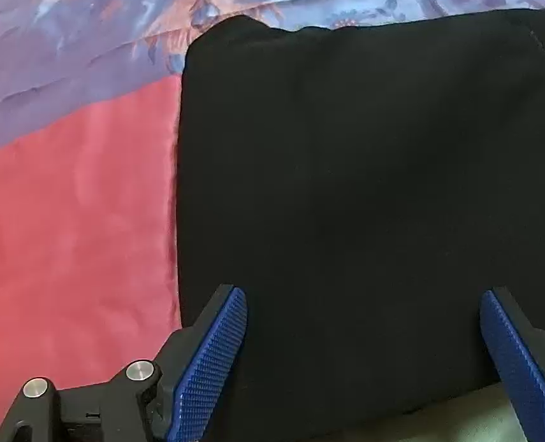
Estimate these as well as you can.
distance camera the spot at (543, 198)
Report lengths in millimetres. 127 mm.
Need depth of the spot at (385, 221) from the camera. Report lengths in millimetres. 141 mm.
What is the distance between the spot at (81, 372) and the spot at (543, 198), measured point to point, in millimetres? 230 mm.
please estimate depth for the spot at (217, 282)
Report lengths in millimetres. 149 mm.
Which is farther away in this picture, the spot at (110, 422) or the spot at (316, 357)? The spot at (316, 357).
Range to the spot at (81, 372), in millimetres? 175 mm.
Say the depth of the spot at (105, 109). Report lengths in millimetres. 274 mm.
